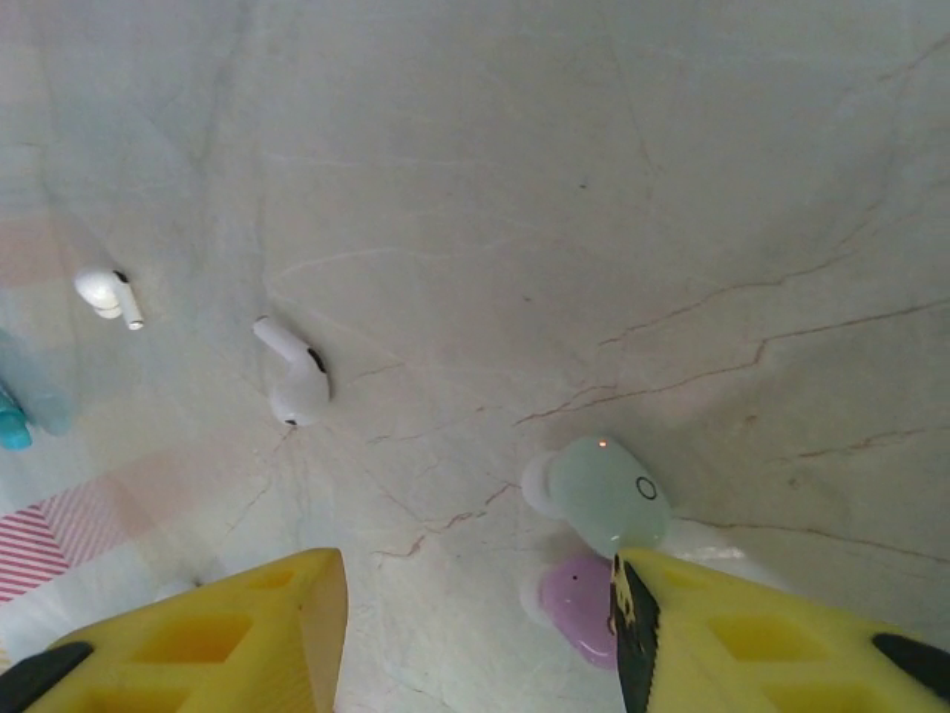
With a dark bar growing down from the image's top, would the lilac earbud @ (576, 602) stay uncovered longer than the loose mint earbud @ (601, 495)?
yes

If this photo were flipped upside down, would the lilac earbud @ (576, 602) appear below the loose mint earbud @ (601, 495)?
no

